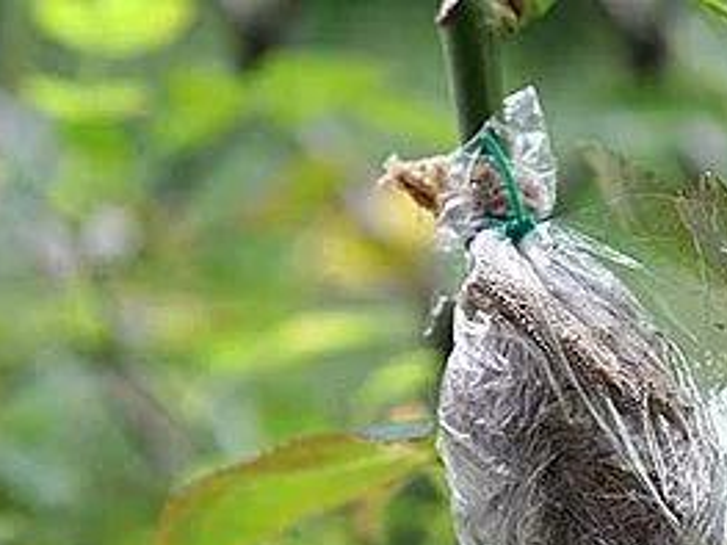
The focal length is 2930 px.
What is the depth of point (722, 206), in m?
0.50
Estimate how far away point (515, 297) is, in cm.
49.4
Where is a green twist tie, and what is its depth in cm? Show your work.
Location: (510, 189)
Edges: (487, 128), (521, 239)
Size in the image = √((521 - 487)² + (239 - 128)²) = 116 px
Physical size ≈ 2.0 cm
Depth = focal length × physical size / size in the image = 2930 × 2.0 / 116 = 50.5 cm
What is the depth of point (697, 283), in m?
0.51
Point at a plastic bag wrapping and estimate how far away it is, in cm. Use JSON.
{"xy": [590, 432], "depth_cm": 49.1}
